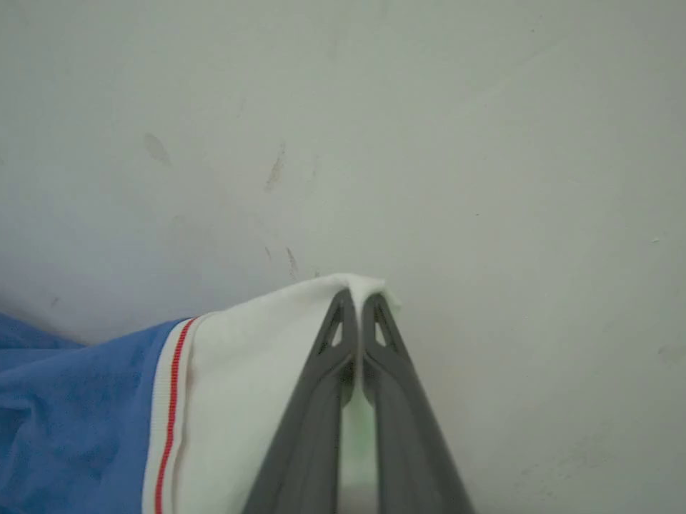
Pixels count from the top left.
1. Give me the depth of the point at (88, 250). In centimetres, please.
22.6
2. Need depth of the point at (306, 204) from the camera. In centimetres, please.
19.9
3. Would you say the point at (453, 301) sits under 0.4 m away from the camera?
yes
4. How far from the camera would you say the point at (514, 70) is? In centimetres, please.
15.8
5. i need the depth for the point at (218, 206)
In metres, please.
0.203
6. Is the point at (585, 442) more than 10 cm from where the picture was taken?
yes
